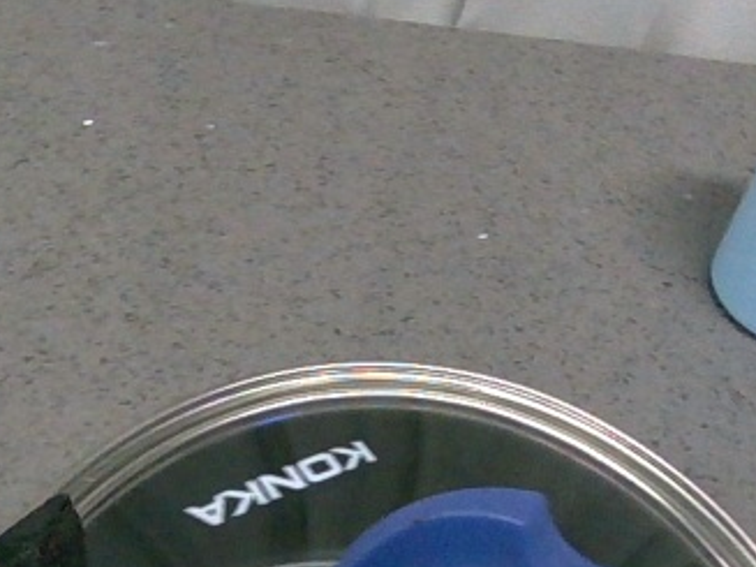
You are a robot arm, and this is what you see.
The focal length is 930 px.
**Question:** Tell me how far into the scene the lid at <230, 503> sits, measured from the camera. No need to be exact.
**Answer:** 18 centimeters from the camera.

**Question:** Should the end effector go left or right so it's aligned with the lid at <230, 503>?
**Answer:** I'm going with left.

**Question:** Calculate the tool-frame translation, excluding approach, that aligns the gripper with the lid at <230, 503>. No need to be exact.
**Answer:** Move 4 centimeters left and 5 centimeters down.

